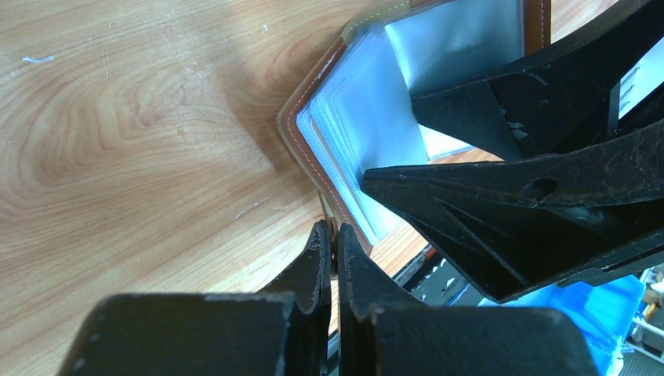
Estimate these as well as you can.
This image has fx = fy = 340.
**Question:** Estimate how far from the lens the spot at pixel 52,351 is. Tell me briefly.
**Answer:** From where the picture was taken, the spot at pixel 52,351 is about 12cm away.

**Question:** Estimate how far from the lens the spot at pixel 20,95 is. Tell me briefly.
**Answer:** From where the picture was taken, the spot at pixel 20,95 is about 10cm away.

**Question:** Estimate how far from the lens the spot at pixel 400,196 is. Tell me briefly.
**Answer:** From where the picture was taken, the spot at pixel 400,196 is about 15cm away.

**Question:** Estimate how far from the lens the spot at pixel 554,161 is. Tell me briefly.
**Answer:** From where the picture was taken, the spot at pixel 554,161 is about 10cm away.

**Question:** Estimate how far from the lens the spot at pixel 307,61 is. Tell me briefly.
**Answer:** From where the picture was taken, the spot at pixel 307,61 is about 15cm away.

